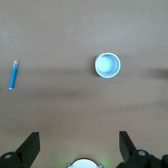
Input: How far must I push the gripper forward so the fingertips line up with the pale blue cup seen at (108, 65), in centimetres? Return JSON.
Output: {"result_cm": 42.1}
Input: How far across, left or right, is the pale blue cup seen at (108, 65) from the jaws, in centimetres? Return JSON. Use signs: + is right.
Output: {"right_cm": 9.8}
